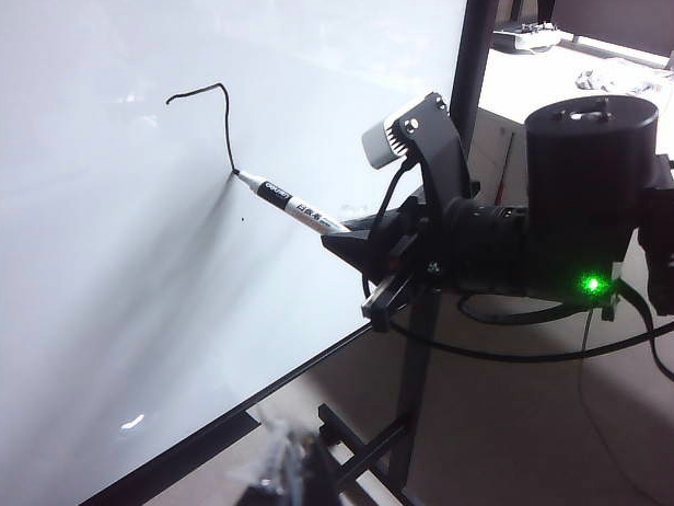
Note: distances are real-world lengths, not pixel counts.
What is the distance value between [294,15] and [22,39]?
190mm

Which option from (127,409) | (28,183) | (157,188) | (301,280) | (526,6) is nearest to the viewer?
(28,183)

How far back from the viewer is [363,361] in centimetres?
152.4

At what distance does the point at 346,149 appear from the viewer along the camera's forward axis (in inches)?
19.44

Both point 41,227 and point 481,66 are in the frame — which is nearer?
point 41,227

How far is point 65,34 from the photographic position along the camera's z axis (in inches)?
11.66

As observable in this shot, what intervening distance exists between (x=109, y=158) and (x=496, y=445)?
4.040ft

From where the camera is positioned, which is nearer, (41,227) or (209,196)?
(41,227)

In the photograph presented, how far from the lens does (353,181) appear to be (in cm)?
52.4

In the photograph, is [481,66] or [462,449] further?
[462,449]

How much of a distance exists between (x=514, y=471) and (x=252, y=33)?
121.5 centimetres

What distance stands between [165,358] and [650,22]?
5.341 ft

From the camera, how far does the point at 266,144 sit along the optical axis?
1.398 ft

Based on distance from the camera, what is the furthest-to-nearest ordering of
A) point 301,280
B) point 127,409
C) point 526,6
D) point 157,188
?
point 526,6 → point 301,280 → point 127,409 → point 157,188

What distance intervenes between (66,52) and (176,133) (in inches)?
3.42

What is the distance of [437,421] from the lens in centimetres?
134.0

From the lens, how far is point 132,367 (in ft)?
1.458

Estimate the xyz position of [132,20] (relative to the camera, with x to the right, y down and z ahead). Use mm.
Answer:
(-128, -146, 316)

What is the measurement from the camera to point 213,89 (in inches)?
14.66

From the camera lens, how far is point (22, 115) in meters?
0.300

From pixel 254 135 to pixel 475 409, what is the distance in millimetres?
1185

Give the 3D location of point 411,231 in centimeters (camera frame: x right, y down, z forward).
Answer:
(4.9, -1.4, 32.3)

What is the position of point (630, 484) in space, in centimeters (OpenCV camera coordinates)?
(71.4, 56.3, 119.6)
